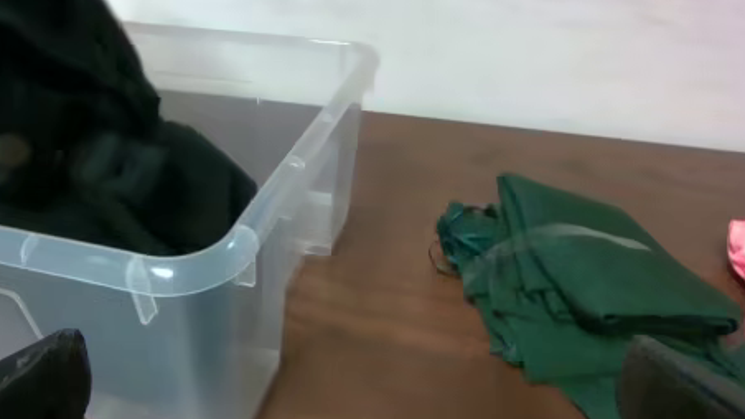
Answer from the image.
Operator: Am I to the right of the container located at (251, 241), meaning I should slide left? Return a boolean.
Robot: true
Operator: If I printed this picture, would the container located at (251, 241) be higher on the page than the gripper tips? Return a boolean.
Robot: True.
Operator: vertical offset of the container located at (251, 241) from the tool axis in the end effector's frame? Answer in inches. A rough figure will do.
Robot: 1 in down.
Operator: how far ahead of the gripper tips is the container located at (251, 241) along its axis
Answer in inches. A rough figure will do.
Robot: 4 in forward.
